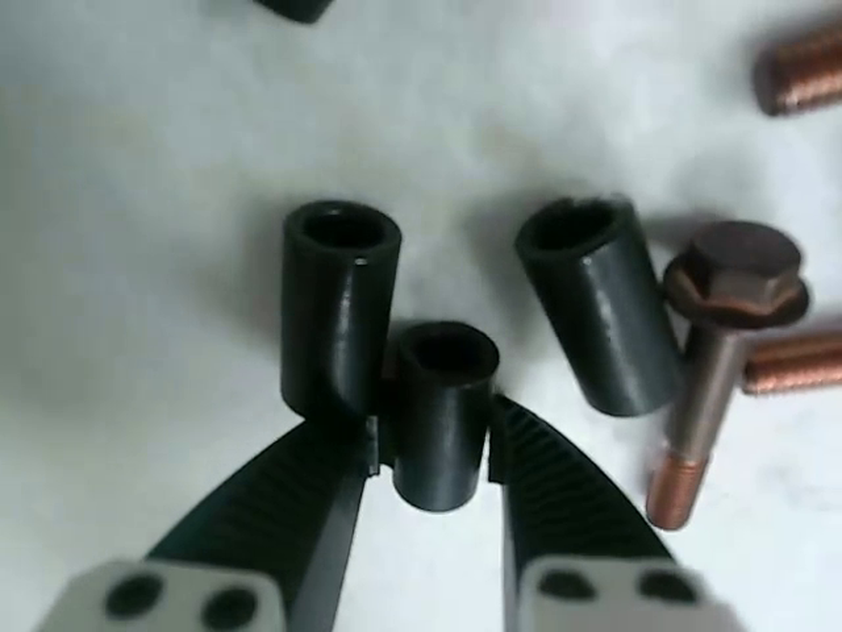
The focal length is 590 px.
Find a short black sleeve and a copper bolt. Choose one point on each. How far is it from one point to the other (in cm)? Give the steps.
Short black sleeve: at (446, 415), depth ~ 10.6 cm
Copper bolt: at (717, 348), depth ~ 10.0 cm
Offset in the image plane ~ 4.7 cm
Depth offset = 10.6 - 10.0 = 0.6 cm
Total distance = sqrt(offset in the image plane**2 + depth offset**2) = sqrt(4.7**2 + 0.6**2) = 4.7 cm
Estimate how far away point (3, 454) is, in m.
0.139
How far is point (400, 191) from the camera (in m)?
0.095
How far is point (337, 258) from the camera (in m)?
0.087
